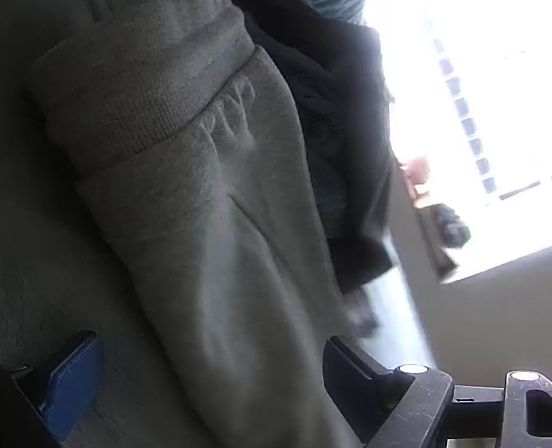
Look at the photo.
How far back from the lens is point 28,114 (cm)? around 15.9 cm
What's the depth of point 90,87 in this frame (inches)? around 5.8 in
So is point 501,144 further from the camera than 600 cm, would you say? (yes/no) no
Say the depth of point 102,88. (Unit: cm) around 14.8 cm
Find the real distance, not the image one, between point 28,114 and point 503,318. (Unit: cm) around 250.3 cm
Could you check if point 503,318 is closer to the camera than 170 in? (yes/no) yes
